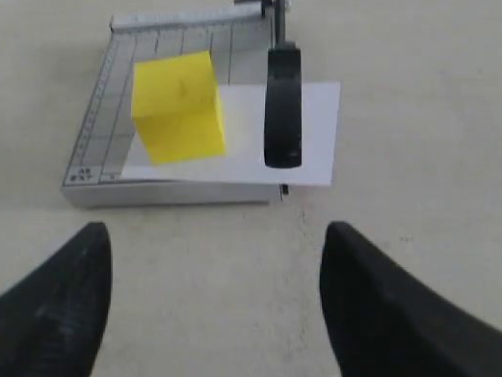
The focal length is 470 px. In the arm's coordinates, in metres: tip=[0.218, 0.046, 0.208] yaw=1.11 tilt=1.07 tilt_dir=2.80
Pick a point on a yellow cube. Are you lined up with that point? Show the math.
Yellow cube: at (176, 112)
Going straight down, the gripper lands: below the image
Gap right in the image ≈ -0.054 m
Gap up in the image ≈ 0.171 m
Image right, in the arm's axes = (cos(yaw), sin(yaw)) = (cos(1.11), sin(1.11)) = (0.445, 0.896)
Image up, in the arm's axes = (-sin(yaw), cos(yaw)) = (-0.896, 0.445)
Move = gap right · image right + gap up · image up = -0.054 · (0.445, 0.896) + 0.171 · (-0.896, 0.445) = (-0.177, 0.028) m
Goal = tip + move = (0.218, 0.046) + (-0.177, 0.028) = (0.041, 0.074) m
Distance to move = √((-0.177)² + 0.028²) = 0.179 m
Lined up (within 0.02 m)? 0.179 ≥ 0.02, so no
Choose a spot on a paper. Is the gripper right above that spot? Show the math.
Paper: at (241, 167)
Going straight down, the gripper lands: below the image
Gap right in the image ≈ -0.017 m
Gap up in the image ≈ 0.160 m
Image right, in the arm's axes = (cos(yaw), sin(yaw)) = (cos(1.11), sin(1.11)) = (0.445, 0.896)
Image up, in the arm's axes = (-sin(yaw), cos(yaw)) = (-0.896, 0.445)
Move = gap right · image right + gap up · image up = -0.017 · (0.445, 0.896) + 0.160 · (-0.896, 0.445) = (-0.151, 0.056) m
Goal = tip + move = (0.218, 0.046) + (-0.151, 0.056) = (0.067, 0.102) m
Distance to move = √((-0.151)² + 0.056²) = 0.161 m
Lined up (within 0.02 m)? 0.161 ≥ 0.02, so no
